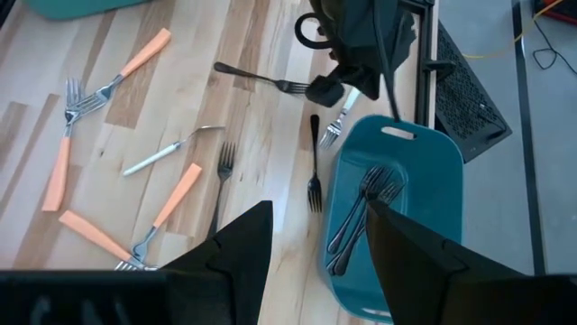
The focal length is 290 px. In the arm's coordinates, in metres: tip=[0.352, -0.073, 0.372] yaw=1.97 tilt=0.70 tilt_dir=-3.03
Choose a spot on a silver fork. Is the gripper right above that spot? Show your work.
Silver fork: pixel (336, 124)
Going straight down, the gripper lands at: (244, 246)
Gap right in the image: about 0.155 m
Gap up in the image: about 0.218 m
Image right, in the arm's axes = (cos(yaw), sin(yaw)) = (cos(1.97), sin(1.97)) = (-0.389, 0.921)
Image up, in the arm's axes = (-sin(yaw), cos(yaw)) = (-0.921, -0.389)
Move = gap right * image right + gap up * image up = 0.155 * (-0.389, 0.921) + 0.218 * (-0.921, -0.389) = (-0.261, 0.058) m
New position = tip + move = (0.352, -0.073) + (-0.261, 0.058) = (0.091, -0.015) m
Distance to move = sqrt((-0.261)^2 + 0.058^2) = 0.267 m
Lined up (within 0.02 m)? 0.267 >= 0.02, so no
